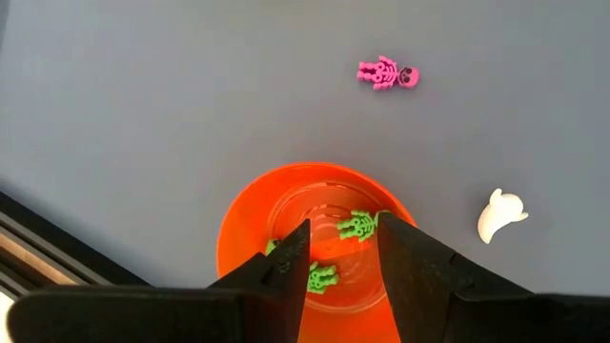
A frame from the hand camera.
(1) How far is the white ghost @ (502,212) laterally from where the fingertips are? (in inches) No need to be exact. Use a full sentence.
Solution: Taken left-right from the claw, the white ghost @ (502,212) is located 4 in right.
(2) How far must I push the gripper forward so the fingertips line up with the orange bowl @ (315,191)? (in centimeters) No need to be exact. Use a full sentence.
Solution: The approach depth from the fingertips to the orange bowl @ (315,191) is about 9 cm.
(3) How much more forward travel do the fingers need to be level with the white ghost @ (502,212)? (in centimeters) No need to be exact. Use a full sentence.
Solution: The forward offset of the white ghost @ (502,212) from the gripper's fingertips along the tool axis is 6 cm.
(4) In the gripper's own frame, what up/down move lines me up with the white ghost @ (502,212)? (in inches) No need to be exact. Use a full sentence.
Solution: The TCP, moving up or down in gripper coordinates to center on the white ghost @ (502,212), needs to go 1 in down.
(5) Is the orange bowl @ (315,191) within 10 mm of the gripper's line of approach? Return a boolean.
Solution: False
